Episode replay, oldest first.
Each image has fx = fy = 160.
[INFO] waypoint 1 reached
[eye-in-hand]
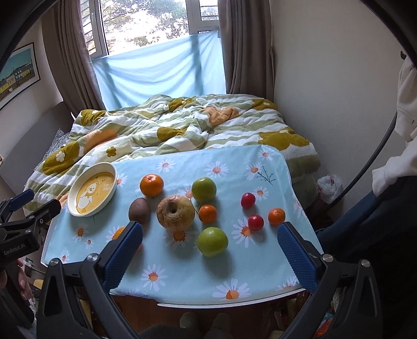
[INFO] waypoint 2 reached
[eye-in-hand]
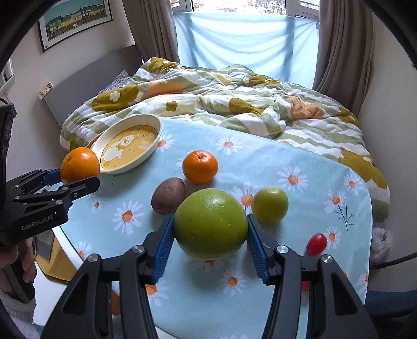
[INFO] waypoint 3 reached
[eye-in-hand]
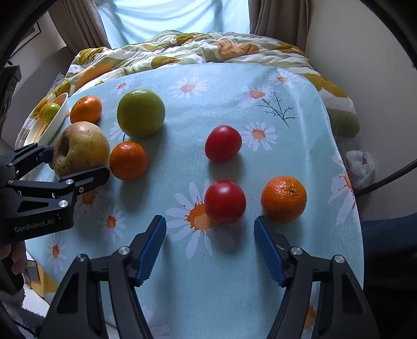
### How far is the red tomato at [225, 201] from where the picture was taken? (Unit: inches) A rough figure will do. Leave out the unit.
4

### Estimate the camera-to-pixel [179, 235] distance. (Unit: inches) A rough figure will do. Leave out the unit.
5

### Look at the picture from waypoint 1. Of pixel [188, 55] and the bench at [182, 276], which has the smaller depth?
bench at [182, 276]

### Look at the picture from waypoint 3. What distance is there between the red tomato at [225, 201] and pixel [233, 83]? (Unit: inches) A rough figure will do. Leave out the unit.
7

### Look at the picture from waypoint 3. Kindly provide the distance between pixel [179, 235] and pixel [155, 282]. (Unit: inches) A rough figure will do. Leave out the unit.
2

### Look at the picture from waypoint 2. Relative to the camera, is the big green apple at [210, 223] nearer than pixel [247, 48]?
Yes.

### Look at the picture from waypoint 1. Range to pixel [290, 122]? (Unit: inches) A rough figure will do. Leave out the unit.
42

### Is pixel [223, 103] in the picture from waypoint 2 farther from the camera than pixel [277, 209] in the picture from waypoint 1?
Yes.

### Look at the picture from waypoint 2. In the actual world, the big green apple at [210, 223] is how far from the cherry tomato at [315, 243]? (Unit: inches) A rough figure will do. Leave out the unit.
7

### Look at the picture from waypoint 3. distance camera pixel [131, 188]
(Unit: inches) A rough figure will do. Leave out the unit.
6

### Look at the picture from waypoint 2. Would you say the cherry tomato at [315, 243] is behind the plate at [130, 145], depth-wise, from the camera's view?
No.

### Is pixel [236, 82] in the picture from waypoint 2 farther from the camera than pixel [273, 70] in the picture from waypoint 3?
Yes.

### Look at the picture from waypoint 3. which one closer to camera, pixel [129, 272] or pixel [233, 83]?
pixel [129, 272]

